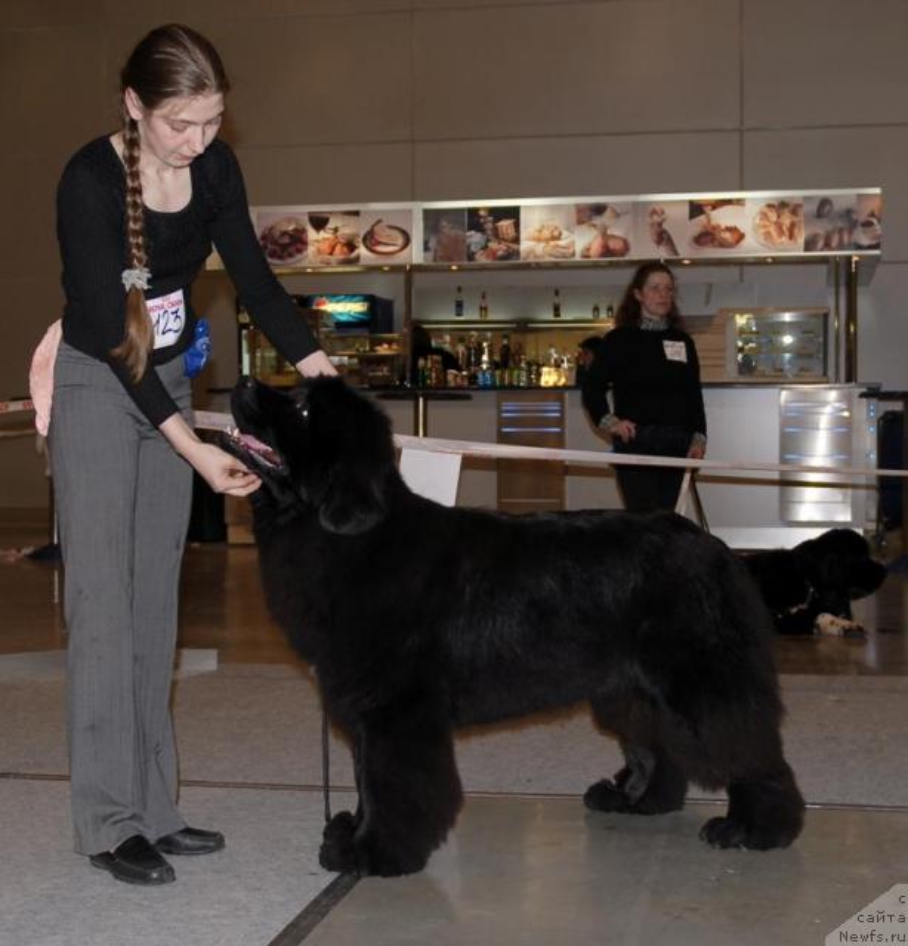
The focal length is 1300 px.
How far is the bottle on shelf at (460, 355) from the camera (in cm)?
1361.3
